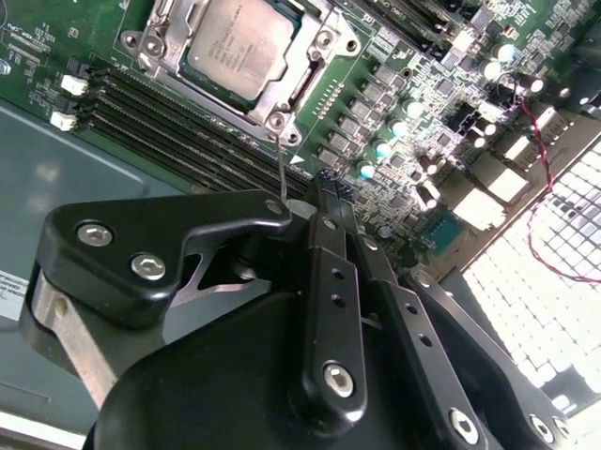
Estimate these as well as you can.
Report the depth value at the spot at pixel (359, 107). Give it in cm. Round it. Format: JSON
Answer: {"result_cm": 19}
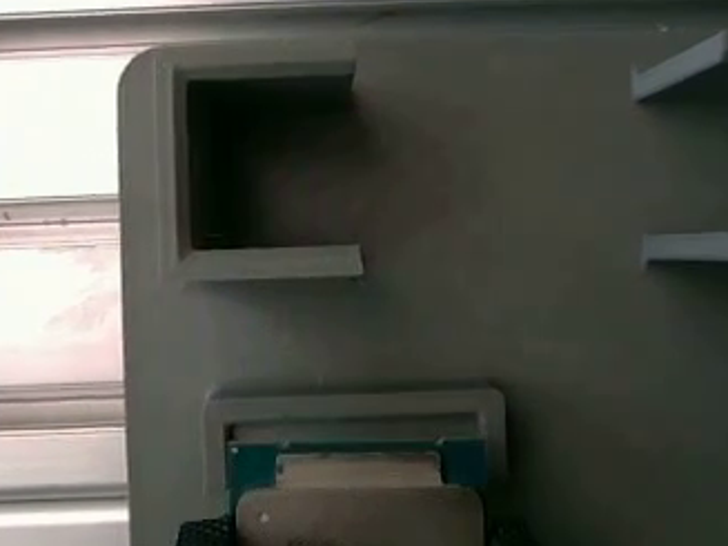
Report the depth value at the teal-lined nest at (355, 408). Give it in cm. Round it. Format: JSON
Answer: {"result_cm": 17}
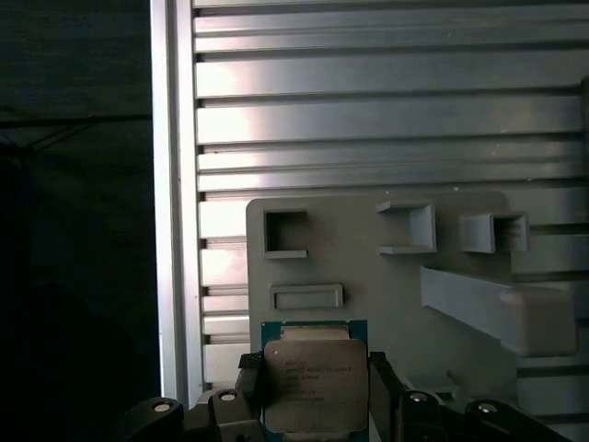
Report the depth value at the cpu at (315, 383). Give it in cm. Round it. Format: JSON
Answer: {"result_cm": 15}
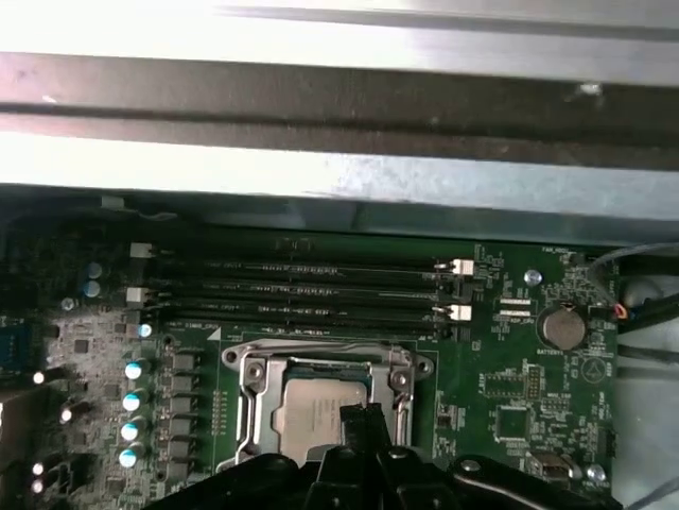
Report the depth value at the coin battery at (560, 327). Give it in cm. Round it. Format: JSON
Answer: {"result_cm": 20}
